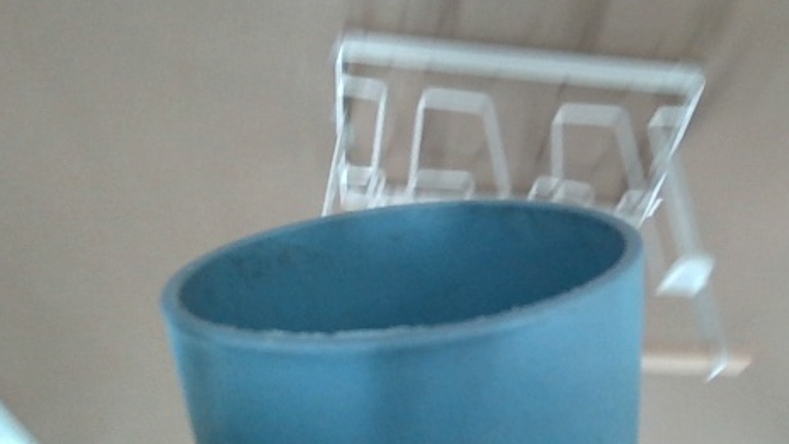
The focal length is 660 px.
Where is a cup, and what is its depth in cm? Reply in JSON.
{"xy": [420, 398], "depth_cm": 8.3}
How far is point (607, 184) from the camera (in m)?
0.489
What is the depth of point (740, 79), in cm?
42.3
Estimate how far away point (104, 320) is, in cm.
61.9
